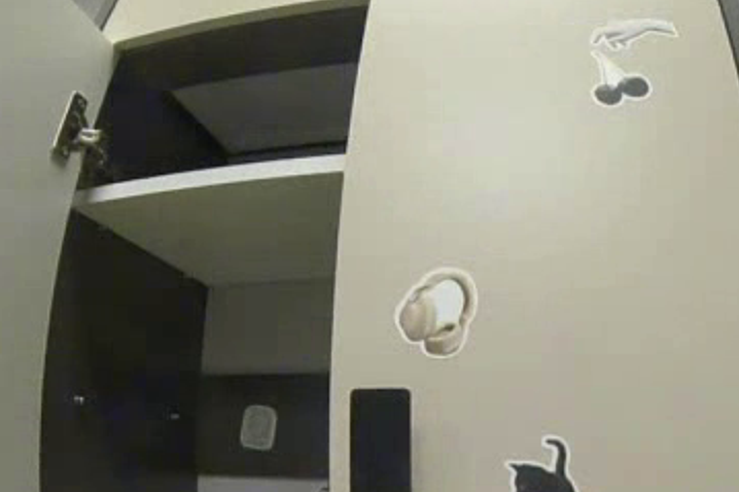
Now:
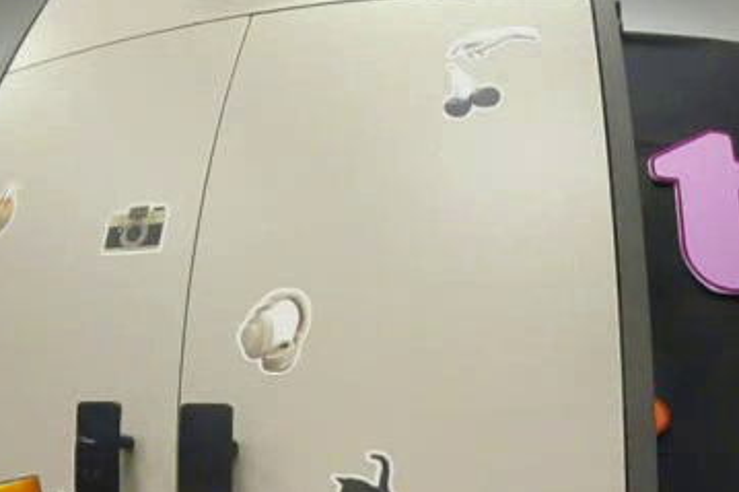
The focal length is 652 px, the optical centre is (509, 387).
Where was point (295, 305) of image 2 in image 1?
[458, 286]
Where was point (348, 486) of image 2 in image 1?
[523, 473]
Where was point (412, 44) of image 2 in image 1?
[546, 32]
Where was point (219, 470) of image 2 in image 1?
[396, 457]
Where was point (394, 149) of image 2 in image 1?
[546, 134]
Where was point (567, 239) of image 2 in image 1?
[723, 229]
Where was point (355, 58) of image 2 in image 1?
[492, 43]
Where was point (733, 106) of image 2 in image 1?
out of view
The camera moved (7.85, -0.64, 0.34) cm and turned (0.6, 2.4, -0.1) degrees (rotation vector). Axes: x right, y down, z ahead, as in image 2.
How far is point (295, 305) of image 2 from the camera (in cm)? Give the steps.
In image 1: (458, 286)
Lens distortion: too large to triangulate
Depth by eye ≈ 35.5 cm
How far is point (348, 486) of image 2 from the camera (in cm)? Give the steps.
In image 1: (523, 473)
Lens distortion: too large to triangulate
Depth by eye ≈ 33.9 cm
